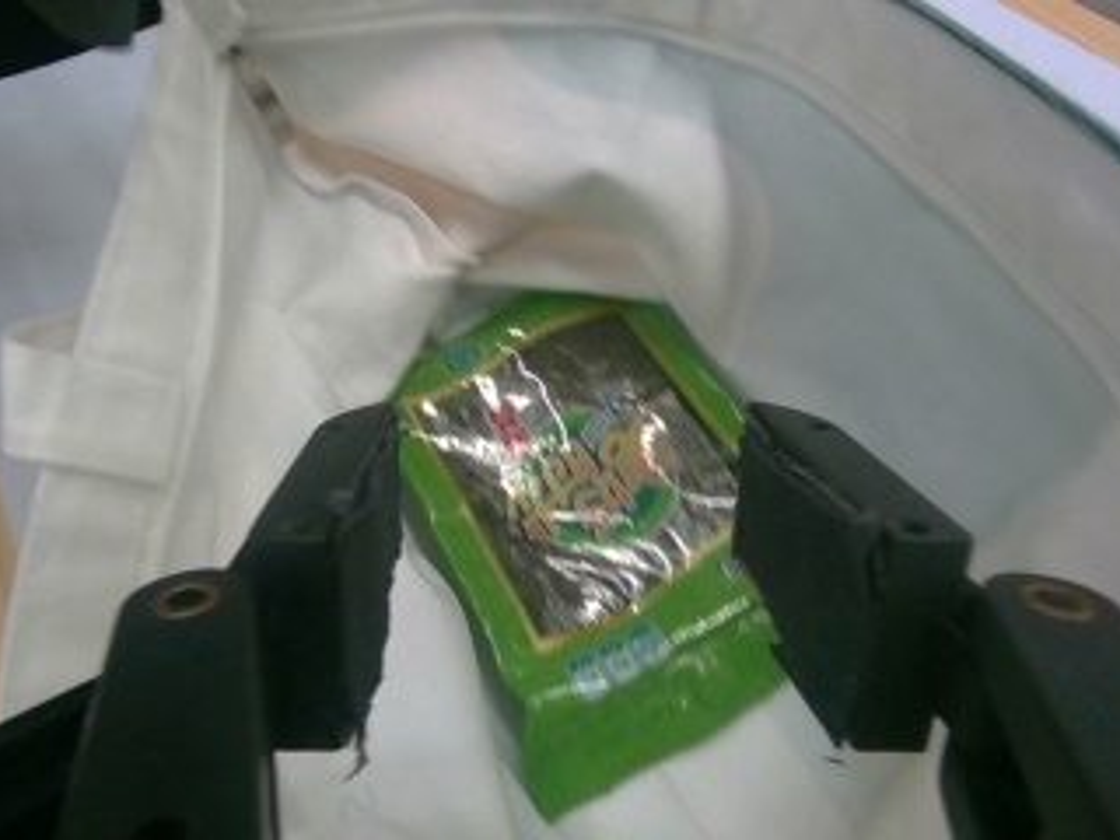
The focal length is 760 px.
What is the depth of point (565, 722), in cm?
20.0
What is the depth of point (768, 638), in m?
0.213
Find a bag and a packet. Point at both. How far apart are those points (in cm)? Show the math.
Bag: pixel (761, 166), depth ≈ 20.6 cm
Packet: pixel (572, 411), depth ≈ 24.9 cm
Offset across the image ≈ 8.2 cm
Depth offset = 24.9 - 20.6 = 4.3 cm
Total distance = √(offset across the image² + depth offset²) = √(8.2² + 4.3²) = 9.3 cm
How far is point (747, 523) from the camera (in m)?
0.098
